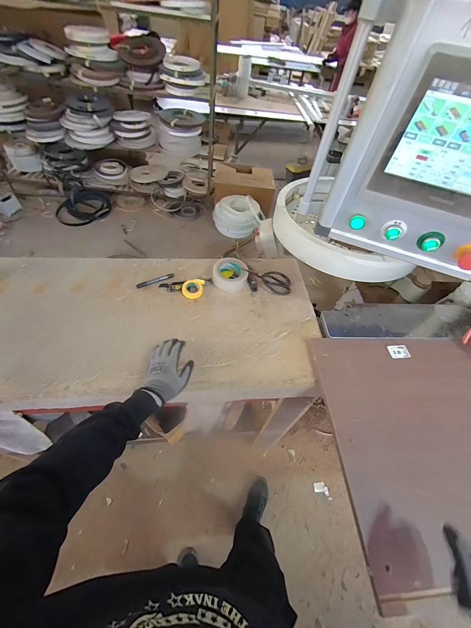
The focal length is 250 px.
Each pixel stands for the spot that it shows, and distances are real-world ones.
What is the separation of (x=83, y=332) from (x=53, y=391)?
176 mm

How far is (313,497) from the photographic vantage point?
4.504ft

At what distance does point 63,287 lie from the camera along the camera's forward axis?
84.8 cm

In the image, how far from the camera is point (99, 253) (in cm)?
216.6

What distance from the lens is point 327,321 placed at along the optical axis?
807 millimetres

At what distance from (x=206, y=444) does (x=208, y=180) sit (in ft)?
7.886

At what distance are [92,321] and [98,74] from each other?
7.020ft

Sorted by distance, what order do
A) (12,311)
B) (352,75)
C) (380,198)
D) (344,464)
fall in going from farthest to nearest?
(12,311)
(344,464)
(380,198)
(352,75)

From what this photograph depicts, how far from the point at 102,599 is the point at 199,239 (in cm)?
246.0

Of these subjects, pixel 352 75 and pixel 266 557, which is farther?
pixel 266 557

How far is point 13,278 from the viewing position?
0.838m

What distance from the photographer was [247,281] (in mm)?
904

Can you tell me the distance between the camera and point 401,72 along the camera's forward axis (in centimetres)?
36.0

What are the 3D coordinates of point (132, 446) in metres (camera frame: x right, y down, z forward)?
(-0.562, 0.722, 1.384)

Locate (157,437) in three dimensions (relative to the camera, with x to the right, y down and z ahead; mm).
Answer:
(-354, 563, 1158)

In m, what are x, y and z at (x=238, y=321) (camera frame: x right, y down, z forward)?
(0.009, 0.022, 0.807)

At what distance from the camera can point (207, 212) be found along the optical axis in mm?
2694

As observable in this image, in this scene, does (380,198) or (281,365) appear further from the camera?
(281,365)

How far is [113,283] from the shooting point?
87.6cm

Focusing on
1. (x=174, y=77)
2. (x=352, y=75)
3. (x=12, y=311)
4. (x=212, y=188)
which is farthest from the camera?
(x=212, y=188)

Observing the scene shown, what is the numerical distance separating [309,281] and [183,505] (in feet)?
6.192

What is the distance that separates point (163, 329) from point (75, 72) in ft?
7.361

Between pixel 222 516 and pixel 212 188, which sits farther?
pixel 212 188
